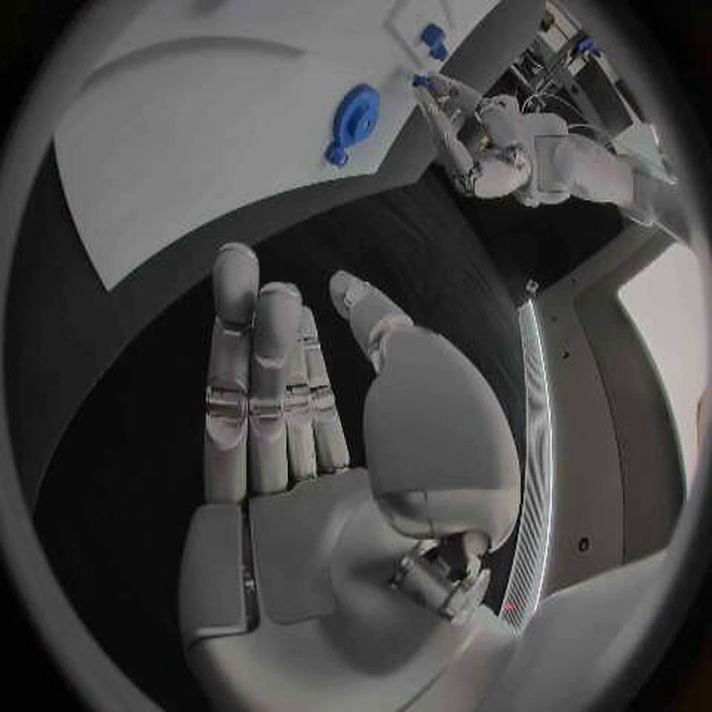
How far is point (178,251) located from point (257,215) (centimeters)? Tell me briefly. The real-world distance between point (178,251) and point (257,215) is approximately 9.1 cm.
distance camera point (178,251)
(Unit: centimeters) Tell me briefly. Measured from the camera, point (178,251) is 12.6 cm away.
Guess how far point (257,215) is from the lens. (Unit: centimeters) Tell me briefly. Point (257,215) appears at a camera distance of 18.6 cm.
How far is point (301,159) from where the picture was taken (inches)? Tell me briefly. In camera coordinates, point (301,159) has a depth of 6.3 in.
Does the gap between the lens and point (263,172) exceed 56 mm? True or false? True
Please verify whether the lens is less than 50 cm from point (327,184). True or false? True
